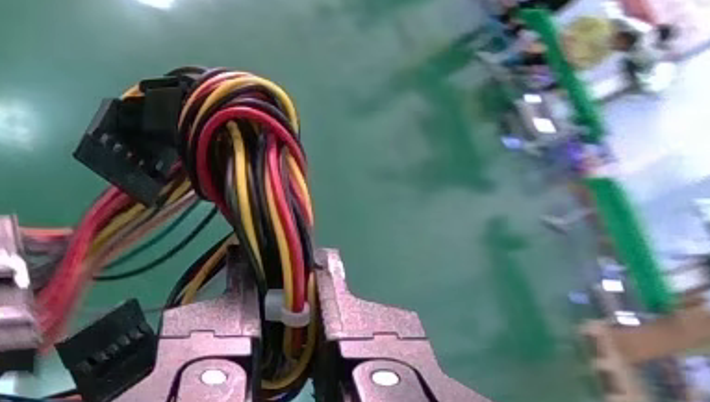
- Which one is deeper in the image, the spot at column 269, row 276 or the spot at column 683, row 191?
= spot at column 683, row 191
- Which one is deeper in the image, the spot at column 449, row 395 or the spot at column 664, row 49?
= spot at column 664, row 49
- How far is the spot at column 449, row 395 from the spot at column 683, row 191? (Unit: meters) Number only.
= 7.32
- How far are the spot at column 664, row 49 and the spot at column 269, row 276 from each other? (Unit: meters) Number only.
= 7.44
